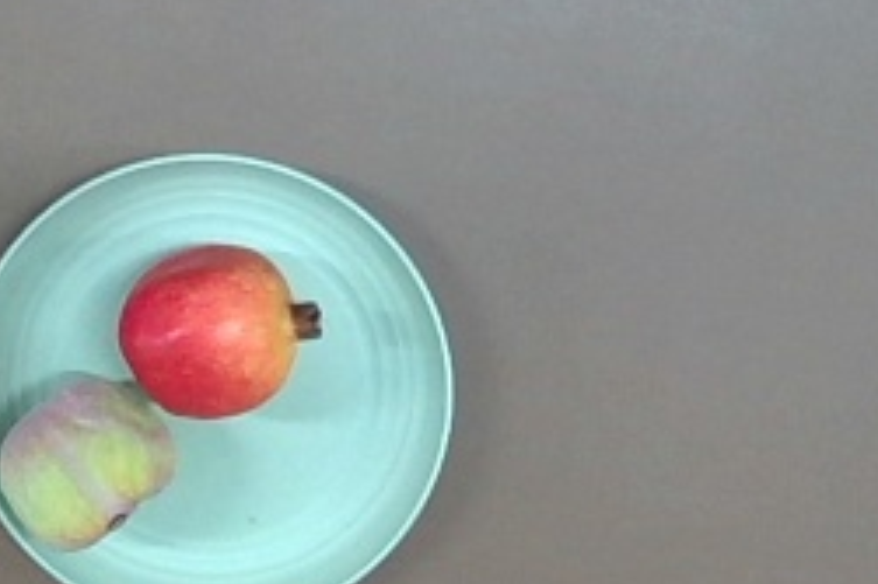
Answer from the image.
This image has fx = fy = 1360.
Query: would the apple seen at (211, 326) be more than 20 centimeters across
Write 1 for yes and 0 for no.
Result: 0
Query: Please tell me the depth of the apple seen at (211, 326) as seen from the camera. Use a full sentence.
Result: The distance between the lens and the apple seen at (211, 326) is 55.1 centimeters.
